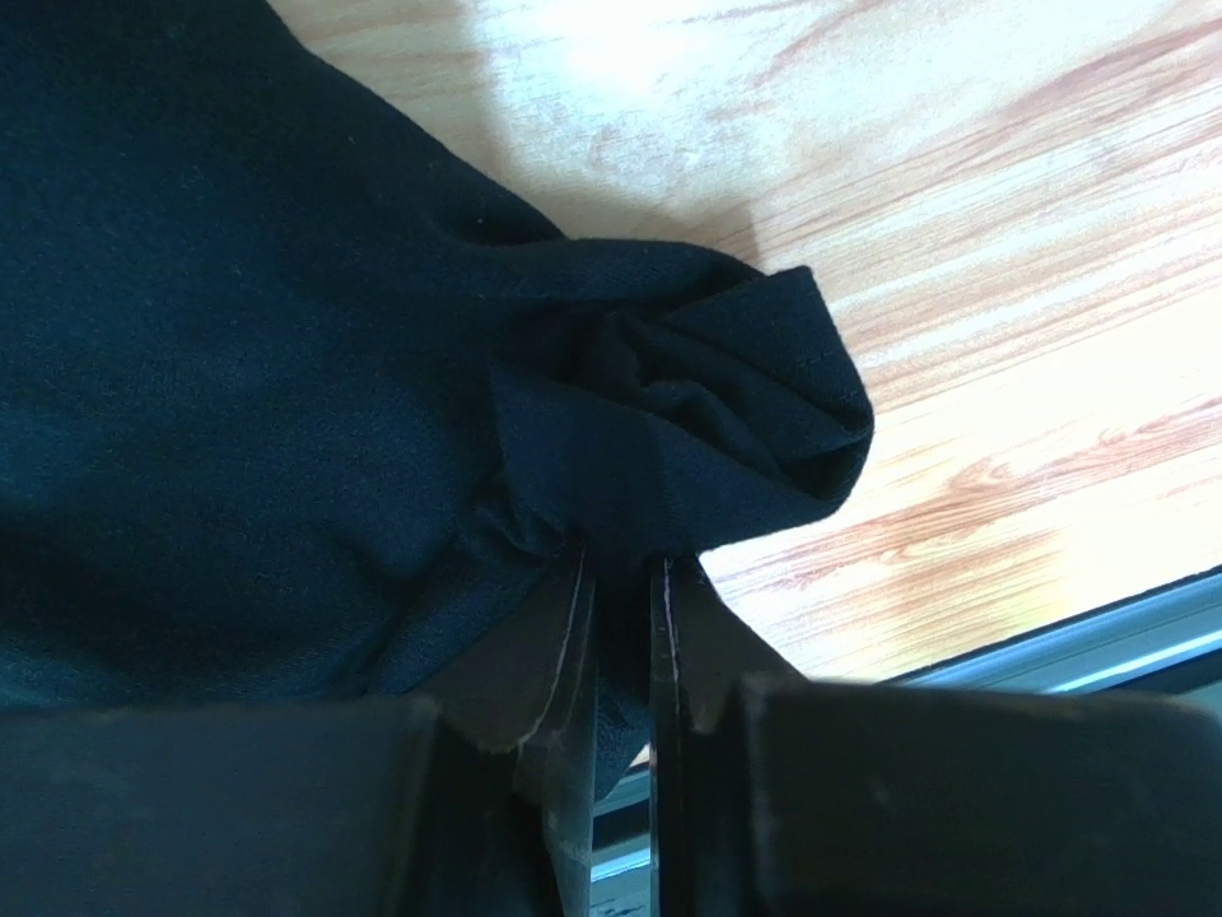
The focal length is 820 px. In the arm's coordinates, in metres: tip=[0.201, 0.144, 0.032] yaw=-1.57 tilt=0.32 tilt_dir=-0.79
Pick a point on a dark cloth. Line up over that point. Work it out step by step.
Dark cloth: at (242, 386)
Where the gripper would land: (593, 478)
Error right in the image: about -0.059 m
Error up in the image: about 0.032 m
Image right, in the arm's axes = (cos(yaw), sin(yaw)) = (cos(-1.57), sin(-1.57)) = (0.001, -1.000)
Image up, in the arm's axes = (-sin(yaw), cos(yaw)) = (1.000, 0.001)
Move = error right * image right + error up * image up = -0.059 * (0.001, -1.000) + 0.032 * (1.000, 0.001) = (0.032, 0.059) m
Target = tip + move = (0.201, 0.144) + (0.032, 0.059) = (0.233, 0.203) m
Length of the move = sqrt(0.032^2 + 0.059^2) = 0.067 m
Lined up to begin with (within 0.02 m)? 0.067 >= 0.02, so no
